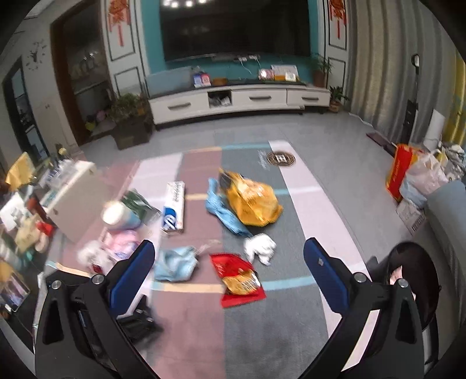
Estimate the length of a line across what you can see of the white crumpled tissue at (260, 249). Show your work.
Physical size ~ 5.5 cm
Endpoints: (243, 243), (274, 254)
Size in the image = sqrt((274 - 243)**2 + (254 - 243)**2) = 33 px
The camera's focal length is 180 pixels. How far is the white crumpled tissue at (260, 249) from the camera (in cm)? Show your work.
Depth = focal length * physical size / size in the image = 180 * 5.5 / 33 = 30.0 cm
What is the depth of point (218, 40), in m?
1.426
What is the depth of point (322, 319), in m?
0.196
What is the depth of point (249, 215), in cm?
29.7
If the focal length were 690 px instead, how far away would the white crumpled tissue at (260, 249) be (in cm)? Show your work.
Depth = focal length * physical size / size in the image = 690 * 5.5 / 33 = 115.0 cm
